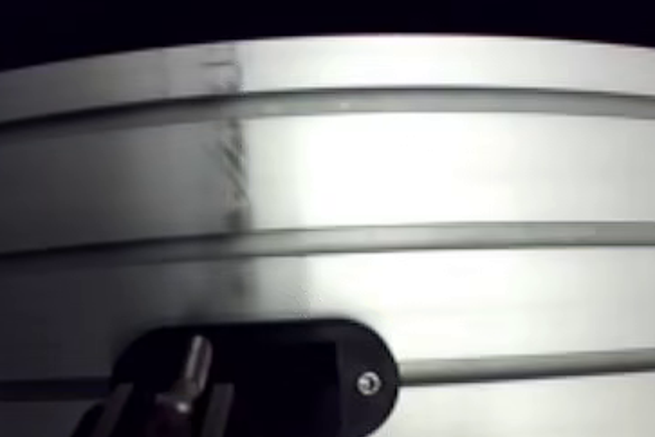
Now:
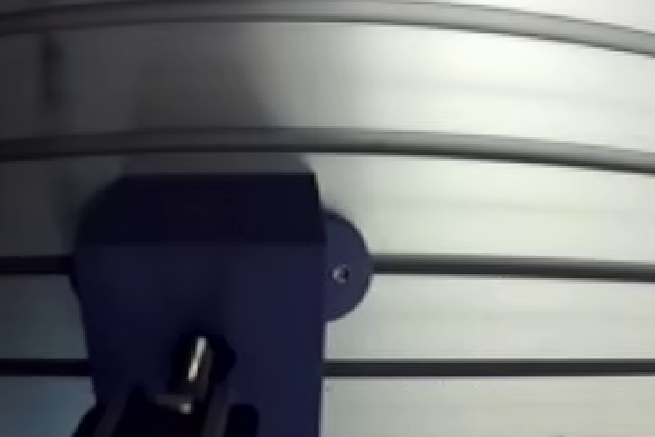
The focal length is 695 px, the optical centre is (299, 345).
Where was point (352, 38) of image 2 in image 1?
out of view
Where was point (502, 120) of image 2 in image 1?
out of view
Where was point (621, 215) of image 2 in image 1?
out of view
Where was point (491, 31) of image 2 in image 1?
out of view
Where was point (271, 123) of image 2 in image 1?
out of view
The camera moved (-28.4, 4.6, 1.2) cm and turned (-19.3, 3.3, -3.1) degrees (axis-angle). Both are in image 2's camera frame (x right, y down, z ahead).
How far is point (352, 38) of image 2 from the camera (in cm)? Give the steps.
Match in image 1: out of view, so can't triangulate
Depth ≈ 23.0 cm
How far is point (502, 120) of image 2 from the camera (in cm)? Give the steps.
Match in image 1: out of view, so can't triangulate
Depth ≈ 24.6 cm
